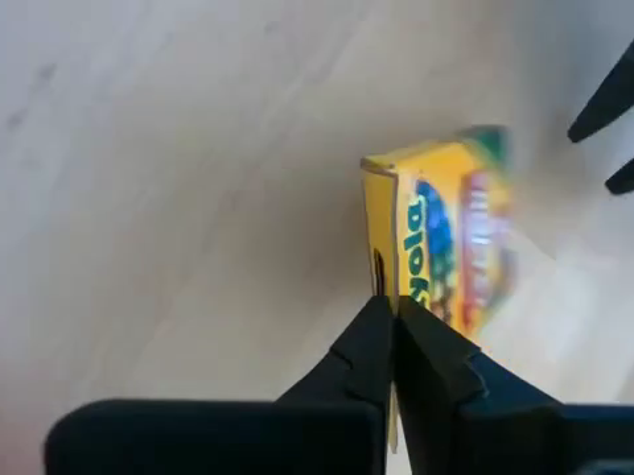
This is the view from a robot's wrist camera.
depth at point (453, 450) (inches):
2.3
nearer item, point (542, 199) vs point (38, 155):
point (38, 155)
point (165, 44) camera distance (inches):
5.2
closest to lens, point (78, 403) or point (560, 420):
point (560, 420)
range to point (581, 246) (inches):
7.9
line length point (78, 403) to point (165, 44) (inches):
4.5
